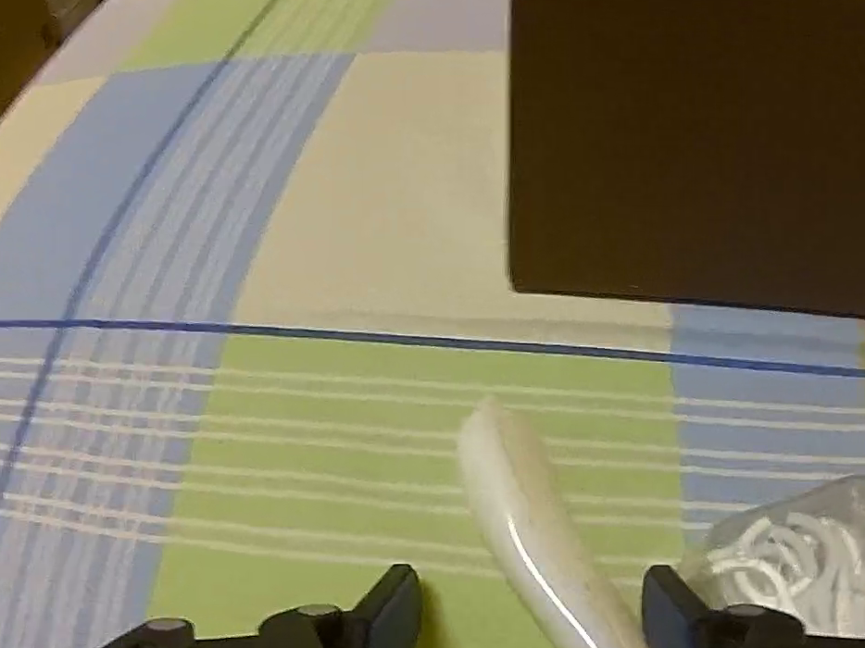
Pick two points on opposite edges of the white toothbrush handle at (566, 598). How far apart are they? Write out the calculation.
True size: about 1.9 cm
Edges: (533, 616), (606, 577)
Size in pixels = sqrt((606 - 533)^2 + (616 - 577)^2) = 83 px
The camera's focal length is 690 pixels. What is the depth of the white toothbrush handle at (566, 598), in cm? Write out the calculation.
Distance from the camera = focal length * true size / size in pixels = 690 * 1.9 / 83 = 15.8 cm
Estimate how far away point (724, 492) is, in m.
0.187
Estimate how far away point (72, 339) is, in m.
0.204
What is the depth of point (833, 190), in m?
0.171
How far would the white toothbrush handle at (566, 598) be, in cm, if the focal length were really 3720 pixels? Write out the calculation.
Distance from the camera = focal length * true size / size in pixels = 3720 * 1.9 / 83 = 85.2 cm
